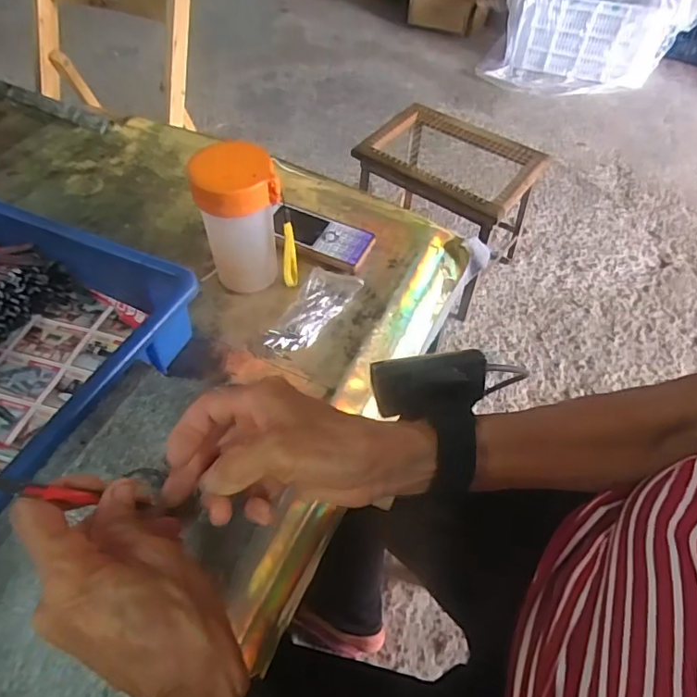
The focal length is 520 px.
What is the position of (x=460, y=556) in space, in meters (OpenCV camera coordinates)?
(0.098, 0.181, 0.457)

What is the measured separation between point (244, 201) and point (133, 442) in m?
0.204

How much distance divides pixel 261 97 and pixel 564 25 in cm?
107.7

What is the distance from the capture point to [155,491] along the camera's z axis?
0.324 metres

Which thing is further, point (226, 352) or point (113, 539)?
point (226, 352)

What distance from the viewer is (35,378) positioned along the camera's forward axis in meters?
0.453

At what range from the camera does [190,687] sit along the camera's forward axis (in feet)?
0.693

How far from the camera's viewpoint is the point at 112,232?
573 millimetres

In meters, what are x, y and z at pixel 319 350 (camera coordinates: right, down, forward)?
(-0.027, 0.002, 0.489)

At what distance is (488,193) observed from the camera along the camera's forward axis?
158.1cm

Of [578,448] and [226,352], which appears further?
[226,352]

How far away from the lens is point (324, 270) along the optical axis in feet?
1.776

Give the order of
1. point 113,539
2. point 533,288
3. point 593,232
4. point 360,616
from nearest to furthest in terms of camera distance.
point 113,539 → point 360,616 → point 533,288 → point 593,232

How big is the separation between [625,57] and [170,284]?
201.3 centimetres

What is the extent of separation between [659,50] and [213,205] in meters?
2.126

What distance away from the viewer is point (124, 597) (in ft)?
0.698

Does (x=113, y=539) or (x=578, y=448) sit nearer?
(x=113, y=539)

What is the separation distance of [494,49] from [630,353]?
4.692 ft

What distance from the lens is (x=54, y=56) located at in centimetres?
106.9

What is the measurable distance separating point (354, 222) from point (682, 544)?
462 millimetres

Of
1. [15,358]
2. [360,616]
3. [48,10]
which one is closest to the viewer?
[15,358]

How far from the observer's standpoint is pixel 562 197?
4.926ft

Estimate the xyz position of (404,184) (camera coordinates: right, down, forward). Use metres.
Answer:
(0.116, -0.335, 1.062)
